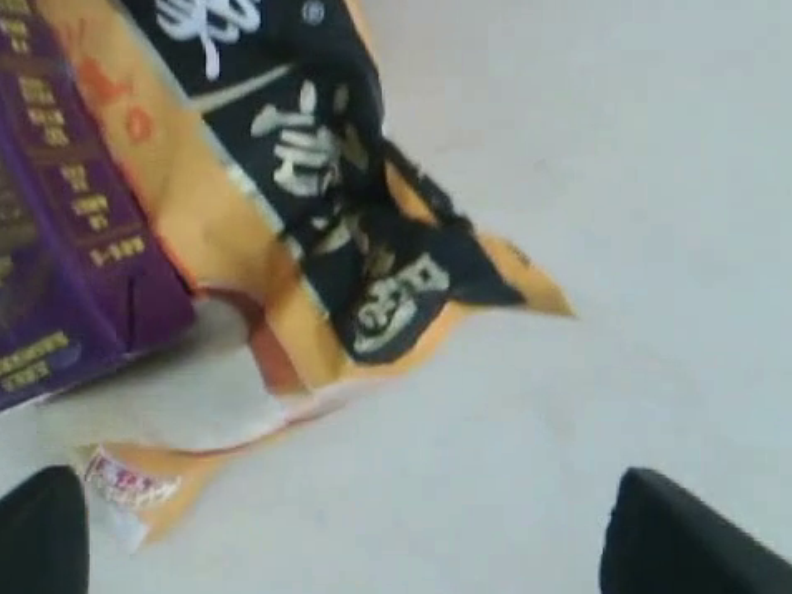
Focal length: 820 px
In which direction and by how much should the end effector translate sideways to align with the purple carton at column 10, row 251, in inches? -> left 2.7
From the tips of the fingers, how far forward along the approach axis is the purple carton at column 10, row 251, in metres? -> 0.059
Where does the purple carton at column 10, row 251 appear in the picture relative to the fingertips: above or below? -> above
